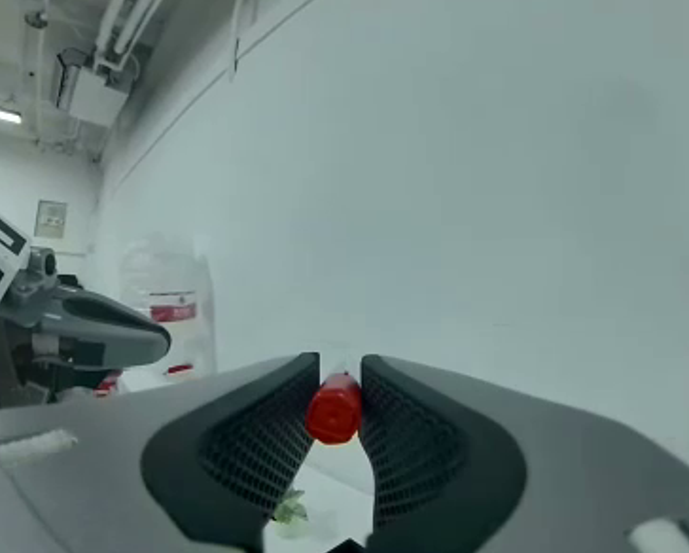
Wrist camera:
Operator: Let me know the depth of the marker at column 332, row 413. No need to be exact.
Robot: 98 millimeters
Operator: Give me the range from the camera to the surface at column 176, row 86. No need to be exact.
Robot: 1389 millimeters
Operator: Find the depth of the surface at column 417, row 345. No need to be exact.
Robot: 531 millimeters
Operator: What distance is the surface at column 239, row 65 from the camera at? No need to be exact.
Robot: 924 millimeters
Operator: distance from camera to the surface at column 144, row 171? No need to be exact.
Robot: 1673 millimeters
